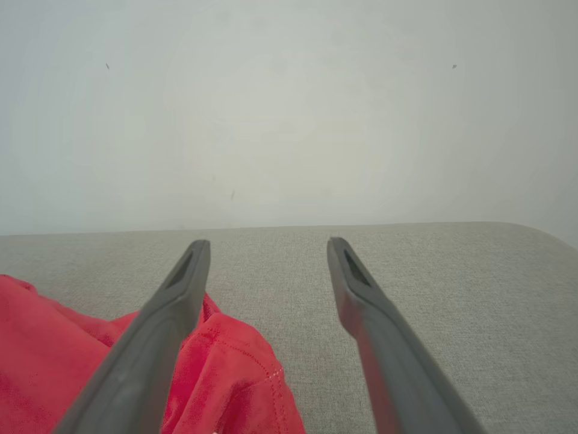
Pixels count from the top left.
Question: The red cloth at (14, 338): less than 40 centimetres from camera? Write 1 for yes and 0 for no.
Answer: 1

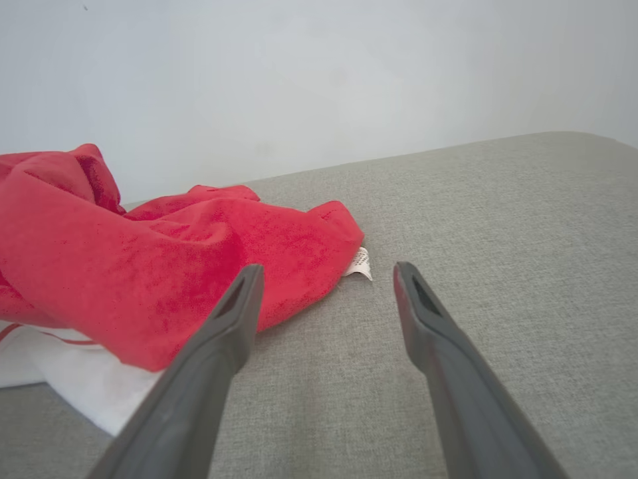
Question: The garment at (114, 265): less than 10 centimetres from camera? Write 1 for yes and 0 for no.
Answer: 0

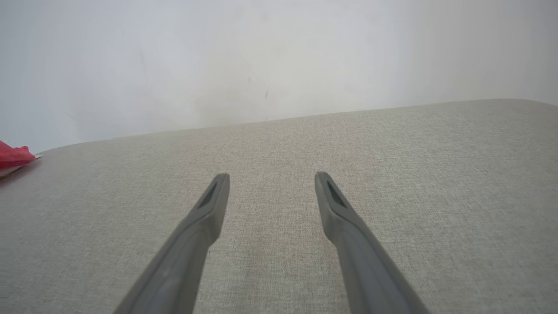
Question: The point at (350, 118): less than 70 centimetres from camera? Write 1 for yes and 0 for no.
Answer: 1

